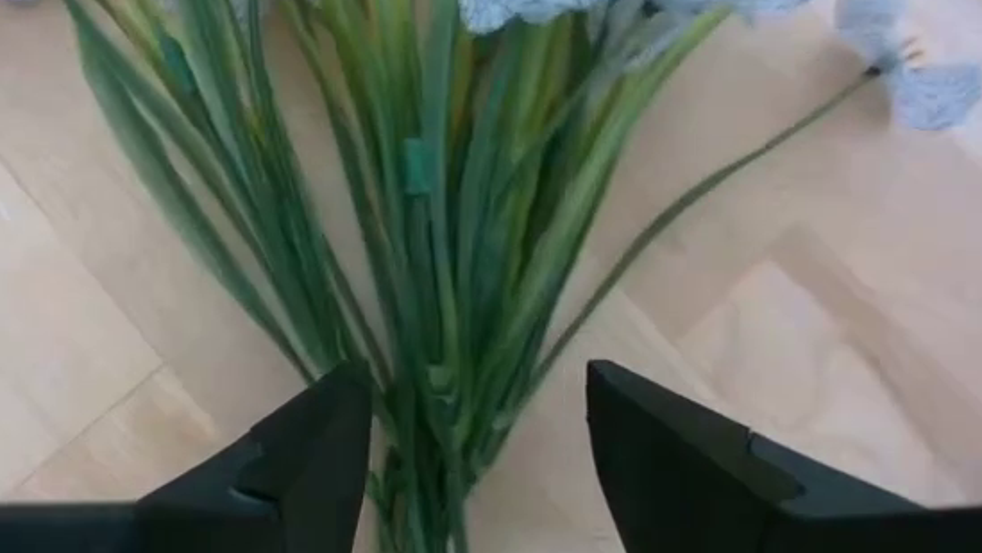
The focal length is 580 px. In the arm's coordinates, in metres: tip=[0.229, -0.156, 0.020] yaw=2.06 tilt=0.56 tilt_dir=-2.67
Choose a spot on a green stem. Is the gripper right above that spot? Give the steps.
Green stem: at (727, 172)
Spot straight below the gripper: (476, 379)
Offset right in the image: about 0.067 m
Offset up in the image: about 0.054 m
Image right, in the arm's axes = (cos(yaw), sin(yaw)) = (cos(2.06), sin(2.06)) = (-0.470, 0.883)
Image up, in the arm's axes = (-sin(yaw), cos(yaw)) = (-0.883, -0.470)
Move = offset right * image right + offset up * image up = 0.067 * (-0.470, 0.883) + 0.054 * (-0.883, -0.470) = (-0.079, 0.034) m
Target = tip + move = (0.229, -0.156) + (-0.079, 0.034) = (0.150, -0.122) m
Length of the move = sqrt((-0.079)^2 + 0.034^2) = 0.086 m
Lined up (within 0.02 m)? 0.086 >= 0.02, so no
